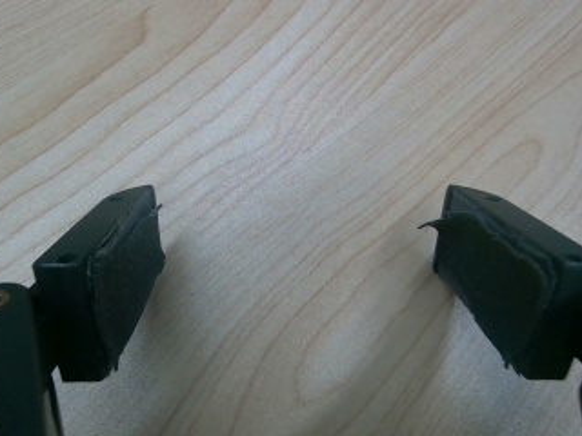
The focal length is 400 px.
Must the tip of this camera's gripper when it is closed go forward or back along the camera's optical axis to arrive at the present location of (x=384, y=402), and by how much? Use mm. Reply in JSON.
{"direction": "back", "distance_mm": 20}

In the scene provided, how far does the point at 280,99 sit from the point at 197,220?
51 mm

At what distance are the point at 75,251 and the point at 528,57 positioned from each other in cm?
16.1

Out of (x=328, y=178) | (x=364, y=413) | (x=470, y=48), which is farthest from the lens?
(x=470, y=48)

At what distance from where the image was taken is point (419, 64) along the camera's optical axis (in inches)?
5.60

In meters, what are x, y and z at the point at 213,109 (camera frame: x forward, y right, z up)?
(0.129, -0.026, 0.036)

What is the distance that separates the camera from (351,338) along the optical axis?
9.8cm

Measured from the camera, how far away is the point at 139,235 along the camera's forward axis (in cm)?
8.1

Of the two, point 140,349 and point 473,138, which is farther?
point 473,138

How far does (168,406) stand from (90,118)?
0.09 m

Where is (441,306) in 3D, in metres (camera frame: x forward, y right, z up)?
(0.103, 0.038, -0.023)

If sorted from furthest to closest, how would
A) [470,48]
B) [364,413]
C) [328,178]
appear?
[470,48]
[328,178]
[364,413]

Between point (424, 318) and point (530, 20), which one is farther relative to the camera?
point (530, 20)

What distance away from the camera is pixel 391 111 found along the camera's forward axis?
0.433 feet

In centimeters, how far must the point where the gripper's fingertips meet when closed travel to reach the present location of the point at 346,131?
3.6

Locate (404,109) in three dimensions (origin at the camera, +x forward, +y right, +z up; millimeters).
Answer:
(132, 37, 36)

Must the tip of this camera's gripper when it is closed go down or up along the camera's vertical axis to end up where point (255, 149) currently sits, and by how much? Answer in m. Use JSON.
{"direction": "up", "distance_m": 0.023}

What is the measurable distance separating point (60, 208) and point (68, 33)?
0.244 ft

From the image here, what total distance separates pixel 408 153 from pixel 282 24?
70mm

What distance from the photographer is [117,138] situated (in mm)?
122

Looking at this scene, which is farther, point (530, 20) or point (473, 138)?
point (530, 20)

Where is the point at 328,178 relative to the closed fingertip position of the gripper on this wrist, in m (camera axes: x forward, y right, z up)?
(0.007, 0.007, 0.014)

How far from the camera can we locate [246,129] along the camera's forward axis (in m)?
0.12

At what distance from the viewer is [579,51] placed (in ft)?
0.49

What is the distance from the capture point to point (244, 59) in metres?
0.14

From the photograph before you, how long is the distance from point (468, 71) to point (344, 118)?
0.05 meters

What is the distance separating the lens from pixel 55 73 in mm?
132
